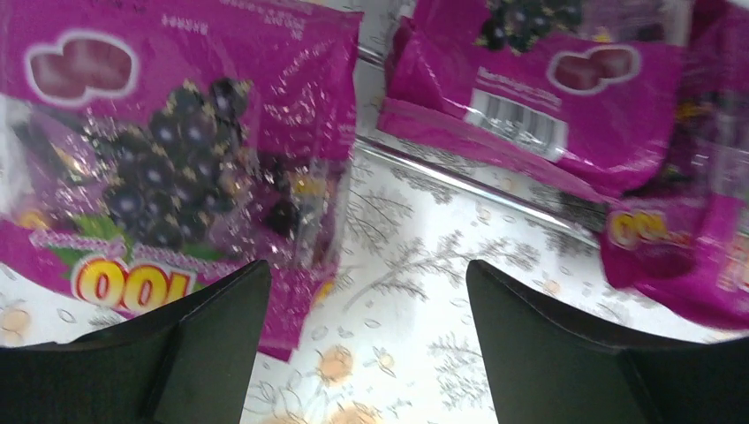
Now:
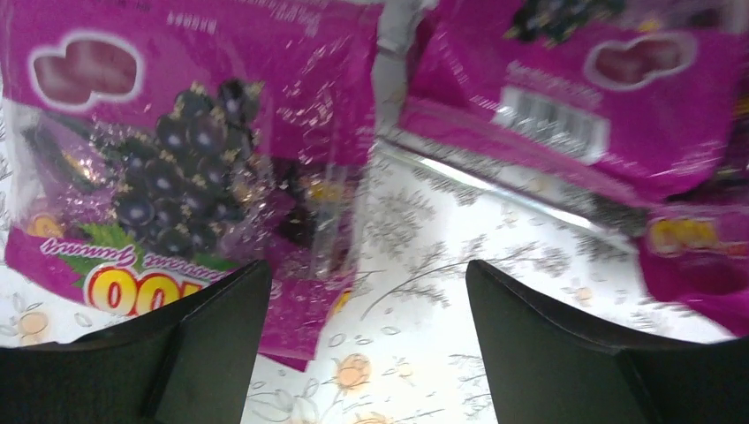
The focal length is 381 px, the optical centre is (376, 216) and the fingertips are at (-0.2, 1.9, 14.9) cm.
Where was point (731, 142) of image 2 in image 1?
[673, 143]
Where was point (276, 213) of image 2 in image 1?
[263, 205]
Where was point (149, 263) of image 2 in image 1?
[138, 255]
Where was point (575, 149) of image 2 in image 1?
[539, 148]
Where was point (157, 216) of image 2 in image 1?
[147, 208]
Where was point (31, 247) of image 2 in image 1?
[21, 240]
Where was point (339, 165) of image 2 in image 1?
[322, 160]
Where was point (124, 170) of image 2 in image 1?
[115, 164]
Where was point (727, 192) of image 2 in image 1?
[674, 187]
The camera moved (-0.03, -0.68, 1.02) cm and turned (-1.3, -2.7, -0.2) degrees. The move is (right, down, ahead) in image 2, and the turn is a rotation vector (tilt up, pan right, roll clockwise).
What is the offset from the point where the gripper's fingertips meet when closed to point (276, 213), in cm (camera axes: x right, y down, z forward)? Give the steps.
Match in image 1: (263, 205)
Lens distortion: small
Corrected for the turn = (263, 205) rotated by (1.3, 2.7, 0.2) degrees = (282, 196)
Shift in y = 196 - 213 = -17 px
Pixels from centre = 196 - 216 = -20 px
Depth = (focal length · move down - pixels from centre · move ahead) / shift = (381 · (-0.68) - (-20) · 1.02) / (-17) = (-259.08 - (-20.4)) / (-17) = -238.68 / (-17) = 14.0 cm
Right of the camera = (x - centre x) · depth / focal length = (276 - 376) · 14.0 / 381 = -3.7 cm
Down from the camera = (y - centre y) · depth / focal length = (213 - 216) · 14.0 / 381 = -0.1 cm
Offset = (right, down, depth) - fingertips = (-3.7, -0.1, 14.0) - (-0.2, 1.9, 14.9) = (-3.5, -2.0, -0.9) cm
Would closing now pinch that exact spot? no
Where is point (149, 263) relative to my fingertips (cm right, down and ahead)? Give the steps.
Match in image 1: (138, 255)
Lens distortion: small
Corrected for the turn = (138, 255) rotated by (1.3, 2.7, 0.2) degrees = (163, 245)
Shift in y = 245 - 263 = -18 px
Pixels from centre = 245 - 216 = 29 px
Depth = (focal length · move down - pixels from centre · move ahead) / shift = (381 · (-0.68) - 29 · 1.02) / (-18) = (-259.08 - 29.58) / (-18) = -288.66 / (-18) = 16.0 cm
Right of the camera = (x - centre x) · depth / focal length = (149 - 376) · 16.0 / 381 = -9.5 cm
Down from the camera = (y - centre y) · depth / focal length = (263 - 216) · 16.0 / 381 = 2.0 cm
Offset = (right, down, depth) - fingertips = (-9.5, 2.0, 16.0) - (-0.2, 1.9, 14.9) = (-9.3, 0.1, 1.1) cm
Would closing now pinch that exact spot? no
